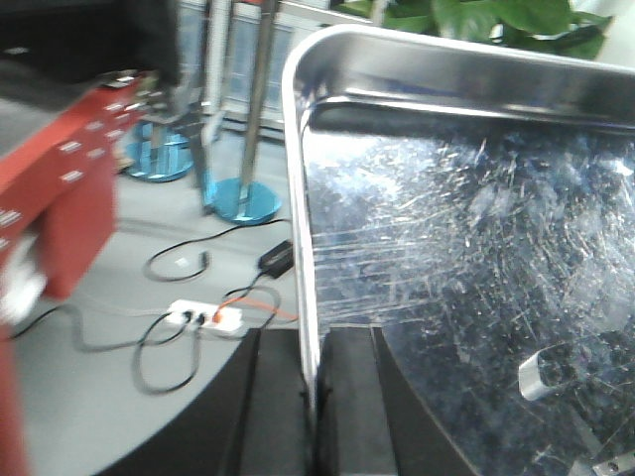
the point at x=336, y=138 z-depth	19.7 centimetres
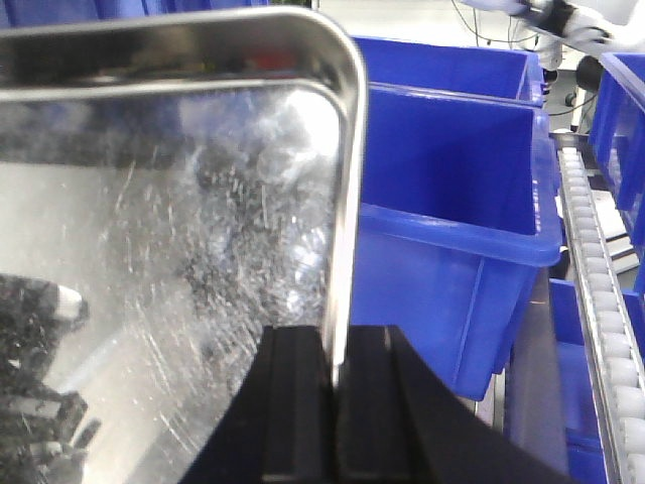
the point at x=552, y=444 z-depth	35.1 centimetres
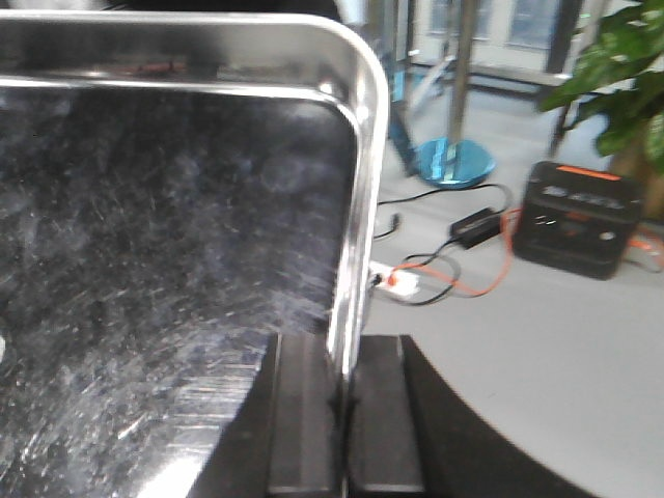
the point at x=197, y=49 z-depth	19.8 centimetres
